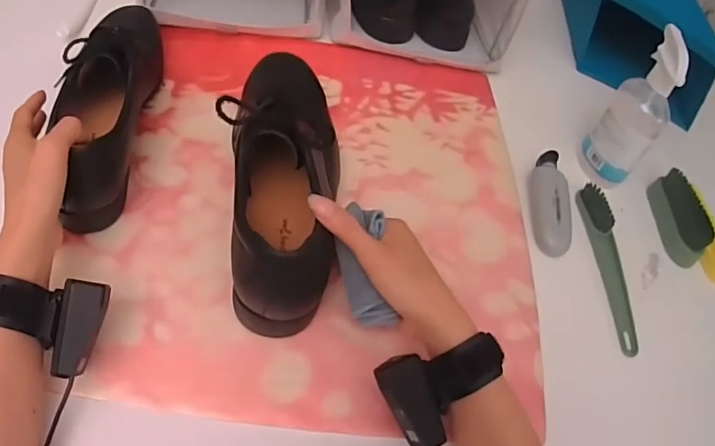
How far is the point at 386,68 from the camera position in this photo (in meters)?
0.621

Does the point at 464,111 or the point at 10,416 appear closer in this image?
the point at 10,416

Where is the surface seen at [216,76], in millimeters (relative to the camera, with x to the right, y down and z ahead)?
(-145, -160, 559)

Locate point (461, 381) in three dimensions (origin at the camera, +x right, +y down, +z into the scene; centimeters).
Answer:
(7.8, 10.8, 37.1)

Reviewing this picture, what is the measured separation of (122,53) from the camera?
0.415 meters

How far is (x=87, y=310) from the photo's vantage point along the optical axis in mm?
330

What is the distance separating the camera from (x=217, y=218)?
0.466 meters

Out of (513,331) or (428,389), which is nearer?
(428,389)

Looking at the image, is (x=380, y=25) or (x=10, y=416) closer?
(x=10, y=416)

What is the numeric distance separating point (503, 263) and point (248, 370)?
0.849 ft

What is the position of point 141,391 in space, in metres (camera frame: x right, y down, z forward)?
(-0.157, 0.126, 0.368)

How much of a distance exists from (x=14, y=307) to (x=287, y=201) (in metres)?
0.229

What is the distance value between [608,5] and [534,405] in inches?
20.52

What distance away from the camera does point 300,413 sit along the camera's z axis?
1.279 ft

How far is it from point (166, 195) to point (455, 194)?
10.95 inches

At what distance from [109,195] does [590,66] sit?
2.201 ft

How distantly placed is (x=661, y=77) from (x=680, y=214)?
170 mm

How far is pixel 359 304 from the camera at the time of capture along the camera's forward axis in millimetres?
409

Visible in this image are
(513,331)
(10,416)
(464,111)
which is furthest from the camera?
(464,111)

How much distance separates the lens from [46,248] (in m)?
0.332

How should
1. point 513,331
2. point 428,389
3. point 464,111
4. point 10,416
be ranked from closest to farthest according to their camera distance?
point 10,416
point 428,389
point 513,331
point 464,111

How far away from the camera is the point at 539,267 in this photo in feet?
1.714

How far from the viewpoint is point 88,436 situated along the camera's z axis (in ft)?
1.094
